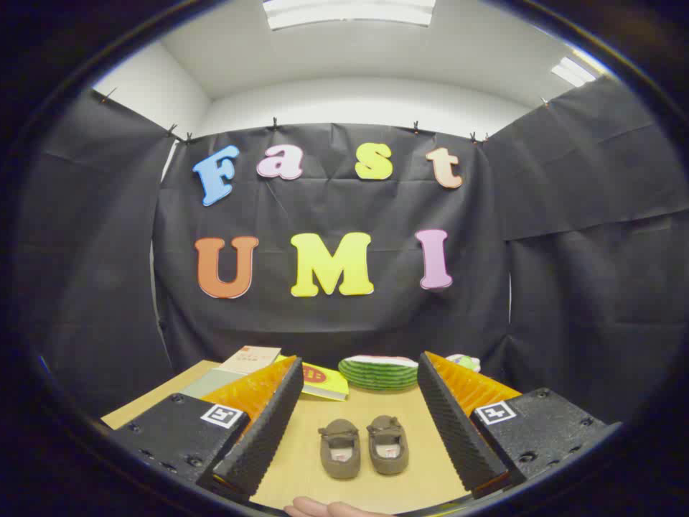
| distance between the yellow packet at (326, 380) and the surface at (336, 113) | 167.9 centimeters |
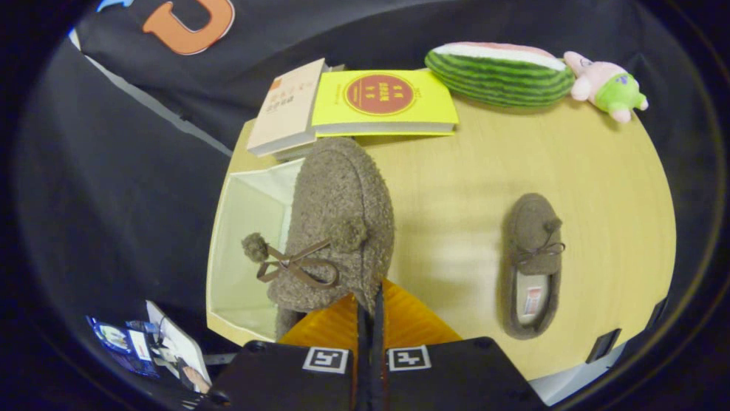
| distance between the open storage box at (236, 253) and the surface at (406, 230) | 29.5 centimeters |
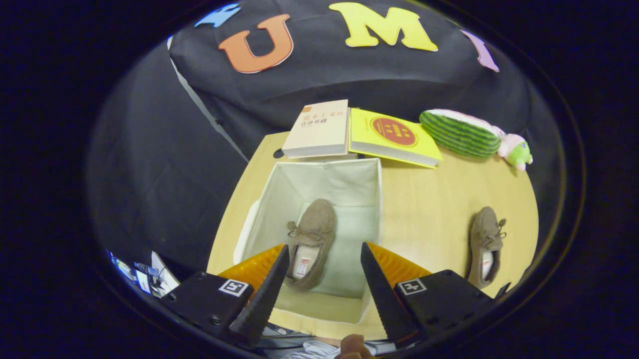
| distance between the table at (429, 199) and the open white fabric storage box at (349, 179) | 22.5 centimeters |
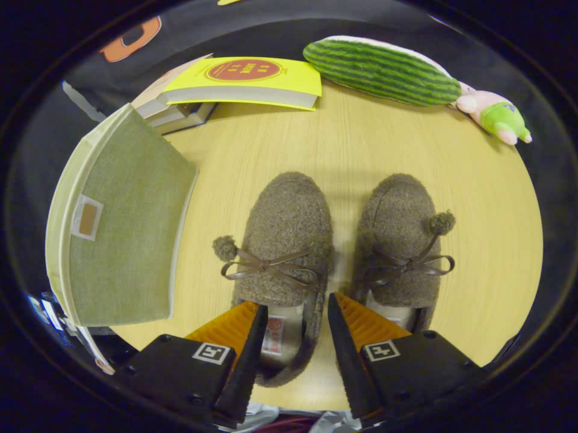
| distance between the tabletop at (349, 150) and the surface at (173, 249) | 29.5 centimeters |
